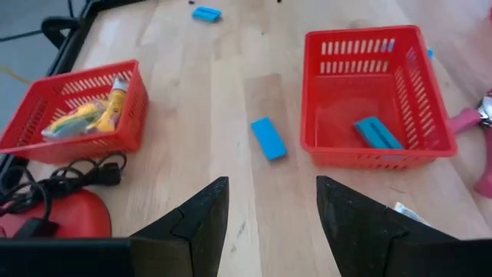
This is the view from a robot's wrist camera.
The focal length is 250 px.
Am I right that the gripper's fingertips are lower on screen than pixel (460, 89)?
Yes.

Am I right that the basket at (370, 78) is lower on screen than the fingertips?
No.

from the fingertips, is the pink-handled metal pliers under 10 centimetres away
No.

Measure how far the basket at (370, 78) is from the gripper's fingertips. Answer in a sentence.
The straight-line distance between the gripper tips and the basket at (370, 78) is 25 centimetres.

